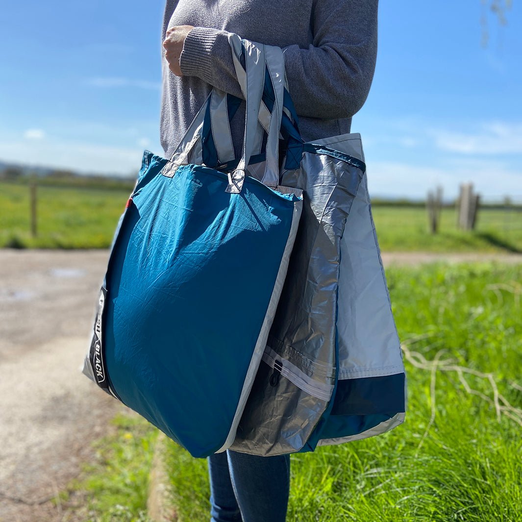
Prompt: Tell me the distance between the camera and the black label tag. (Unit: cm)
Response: 142

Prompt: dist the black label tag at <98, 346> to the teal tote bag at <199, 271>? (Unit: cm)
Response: 25

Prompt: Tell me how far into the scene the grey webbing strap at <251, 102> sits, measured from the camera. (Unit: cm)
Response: 136

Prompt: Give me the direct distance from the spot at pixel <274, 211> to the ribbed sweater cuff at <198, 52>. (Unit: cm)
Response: 31

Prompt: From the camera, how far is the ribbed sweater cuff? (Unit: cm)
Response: 140

